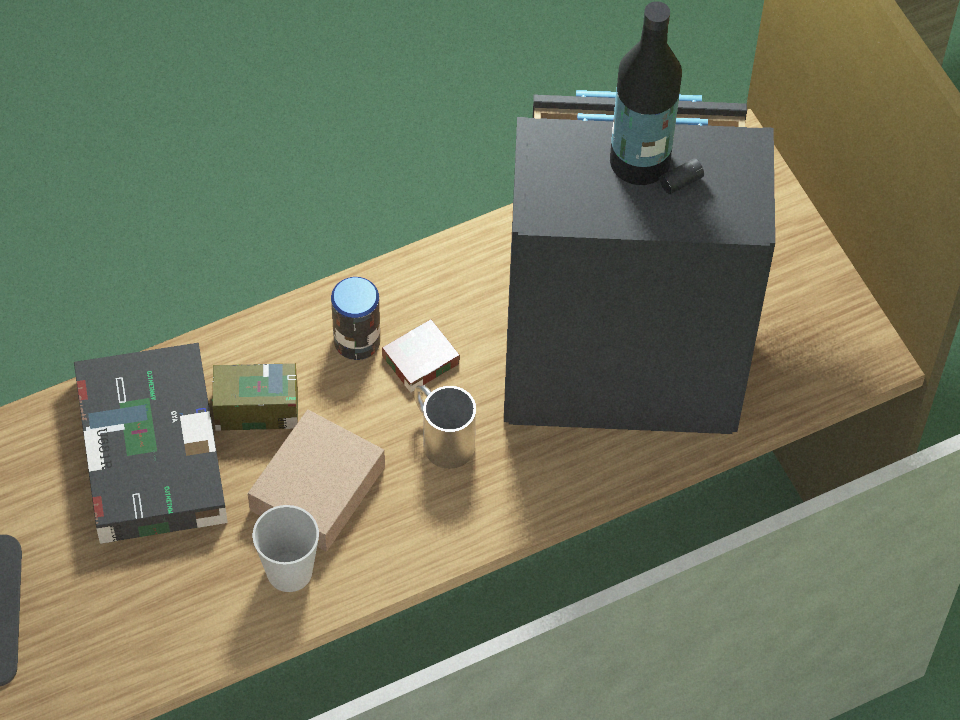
The real width of the box at (420, 355) is roughly 9 cm.
The estimated width of the cup at (287, 546) is 8 cm.
The can at (356, 318) has a width of 6 cm.
The overall length of the cup at (287, 546) works out to 12 cm.
From the look of it, the box at (420, 355) is 377 cm from the camera.
